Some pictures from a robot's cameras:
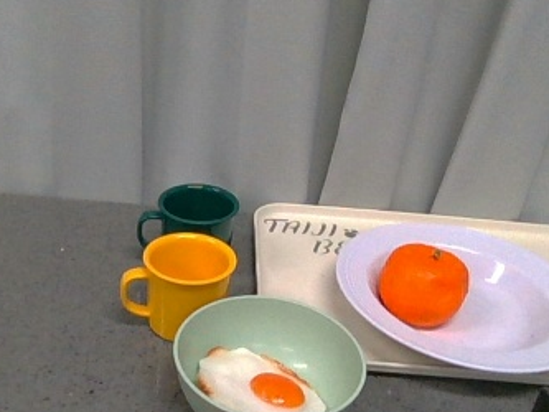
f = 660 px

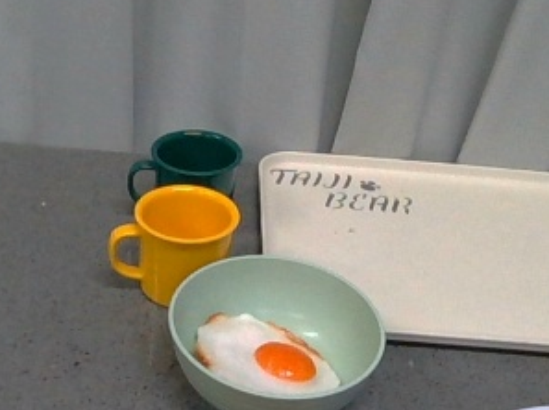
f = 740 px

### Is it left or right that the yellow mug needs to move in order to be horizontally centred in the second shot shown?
Right

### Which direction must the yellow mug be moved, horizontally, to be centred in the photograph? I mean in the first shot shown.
Right

